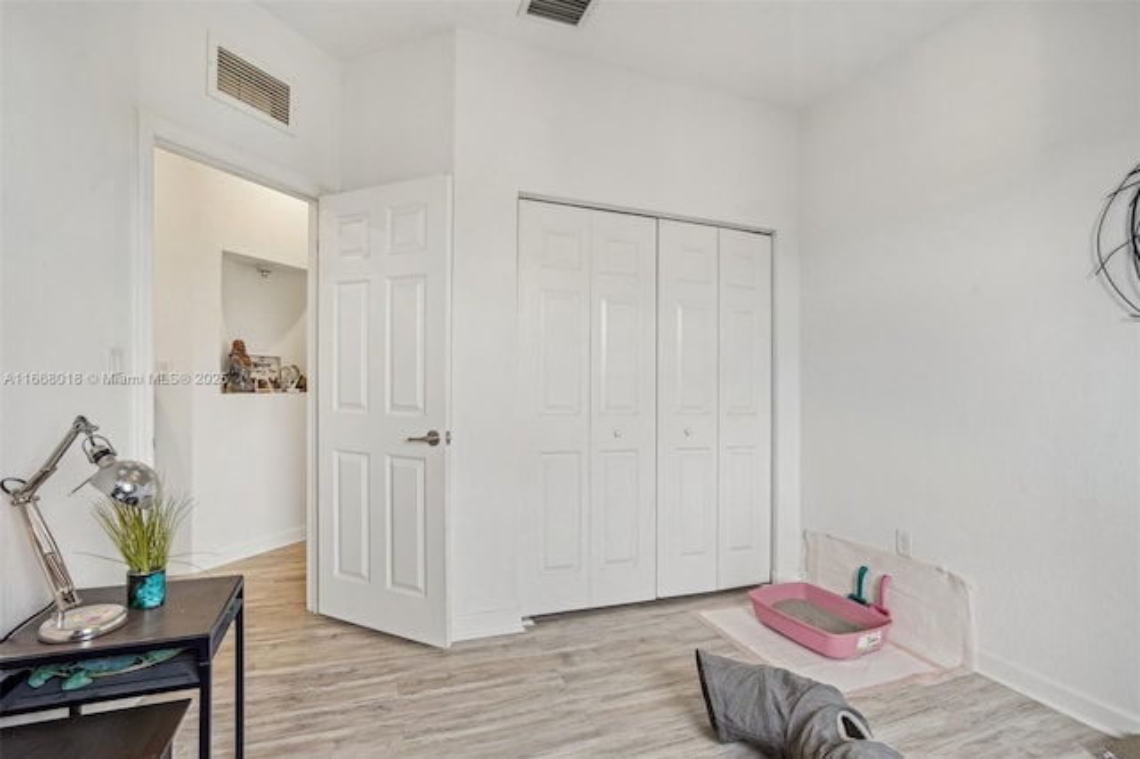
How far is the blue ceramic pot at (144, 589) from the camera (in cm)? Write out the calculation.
Edge pixels: (146, 572), (146, 610)
Physical size ≈ 10.1 cm
Size in pixels = 610 − 572 = 38 px
Focal length ≈ 530 px
Depth = focal length × physical size ÷ size in pixels = 530 × 10.1 ÷ 38 = 140.9 cm
